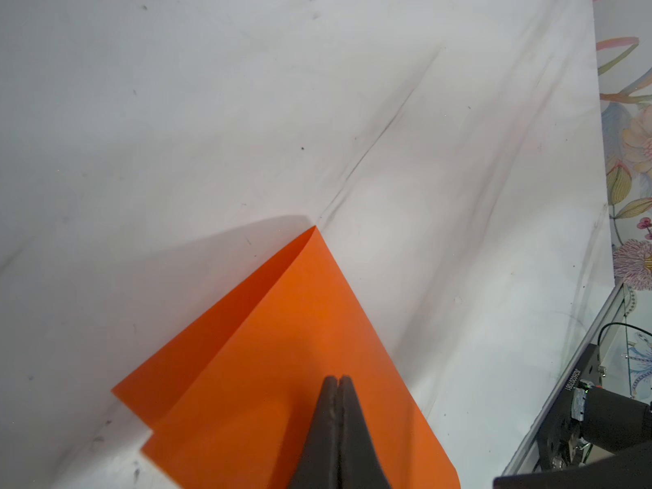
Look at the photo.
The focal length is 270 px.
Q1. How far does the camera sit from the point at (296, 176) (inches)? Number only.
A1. 5.3

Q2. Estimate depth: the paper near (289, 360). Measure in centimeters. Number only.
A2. 11.3

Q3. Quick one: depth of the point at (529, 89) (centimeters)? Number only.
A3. 27.7

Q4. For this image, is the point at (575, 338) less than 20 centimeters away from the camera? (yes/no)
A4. no

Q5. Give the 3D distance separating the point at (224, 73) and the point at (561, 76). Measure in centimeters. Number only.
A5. 41.6

